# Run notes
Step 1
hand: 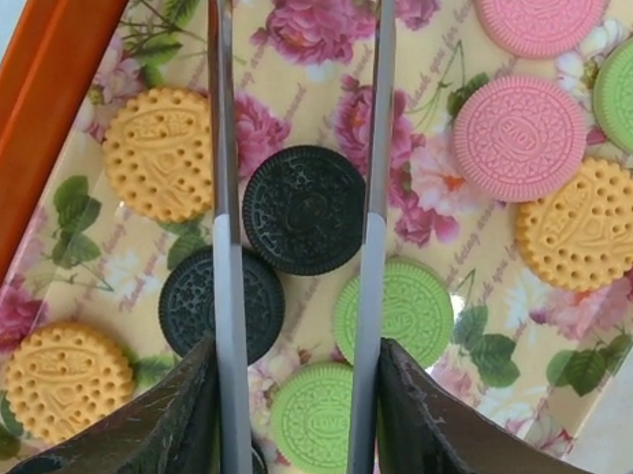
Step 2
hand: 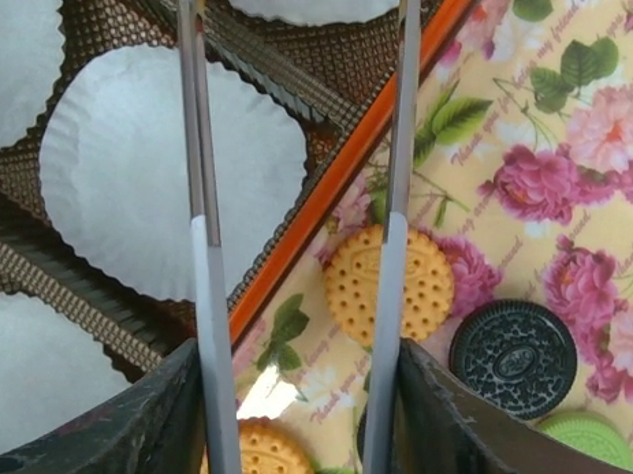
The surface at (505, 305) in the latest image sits 8.5 inches from the camera.
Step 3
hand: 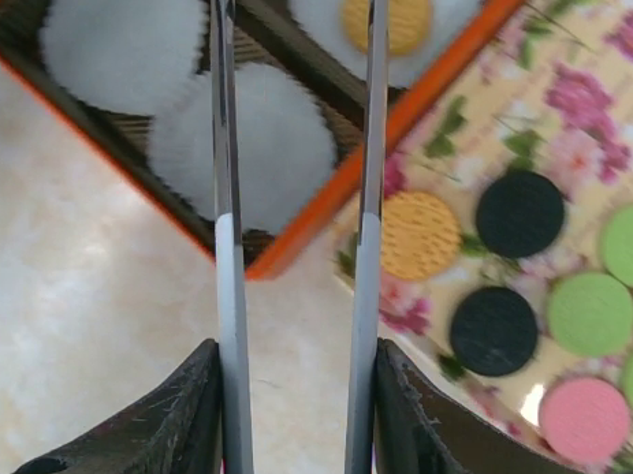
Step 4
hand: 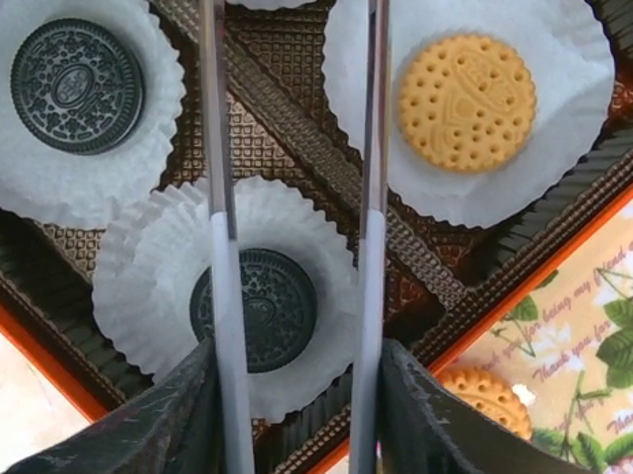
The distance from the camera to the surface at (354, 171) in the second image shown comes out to 7.3 inches.
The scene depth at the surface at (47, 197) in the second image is 8.9 inches.
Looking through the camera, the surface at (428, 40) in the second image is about 7.2 inches away.
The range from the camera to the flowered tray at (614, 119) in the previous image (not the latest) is 12.4 inches.
